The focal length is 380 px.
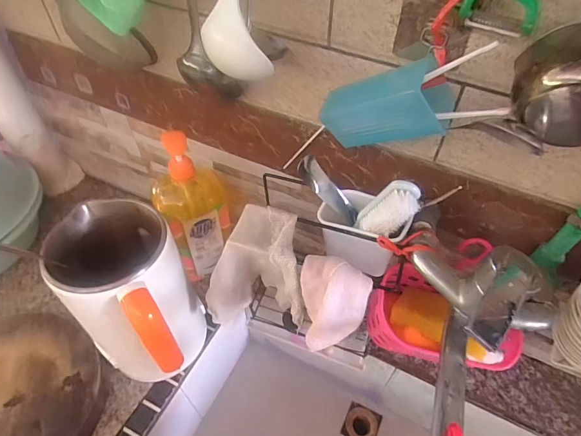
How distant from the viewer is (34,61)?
0.69m

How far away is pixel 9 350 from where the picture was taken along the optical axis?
1.918 ft

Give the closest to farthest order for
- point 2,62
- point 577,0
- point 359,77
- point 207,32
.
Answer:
1. point 577,0
2. point 207,32
3. point 359,77
4. point 2,62

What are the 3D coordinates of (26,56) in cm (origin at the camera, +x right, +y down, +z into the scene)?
(-46.9, -28.8, 69.4)

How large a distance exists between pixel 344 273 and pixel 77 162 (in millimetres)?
764

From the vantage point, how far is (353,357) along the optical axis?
58.9cm

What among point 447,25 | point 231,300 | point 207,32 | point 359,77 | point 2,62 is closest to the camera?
point 447,25

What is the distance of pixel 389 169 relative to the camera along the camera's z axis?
1.566 ft

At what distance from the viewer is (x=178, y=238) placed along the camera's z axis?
1.939ft

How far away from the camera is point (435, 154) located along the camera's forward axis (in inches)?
17.13

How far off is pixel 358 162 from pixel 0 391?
1.954 ft

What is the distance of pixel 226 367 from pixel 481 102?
65.2 centimetres

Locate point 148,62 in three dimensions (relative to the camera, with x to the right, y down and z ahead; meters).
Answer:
(-0.200, -0.220, 0.544)

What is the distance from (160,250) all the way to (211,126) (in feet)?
0.74

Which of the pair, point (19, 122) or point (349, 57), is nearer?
point (349, 57)

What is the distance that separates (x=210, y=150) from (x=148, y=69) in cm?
14.6

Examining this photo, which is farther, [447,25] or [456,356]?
[456,356]

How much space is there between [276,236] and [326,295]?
9.0cm

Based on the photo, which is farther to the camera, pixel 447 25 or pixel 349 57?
pixel 349 57

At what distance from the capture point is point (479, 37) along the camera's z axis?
1.090ft

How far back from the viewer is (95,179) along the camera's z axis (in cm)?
90.6

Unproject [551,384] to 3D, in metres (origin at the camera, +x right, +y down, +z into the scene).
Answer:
(0.410, 0.261, 0.573)

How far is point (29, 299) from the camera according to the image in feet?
2.27
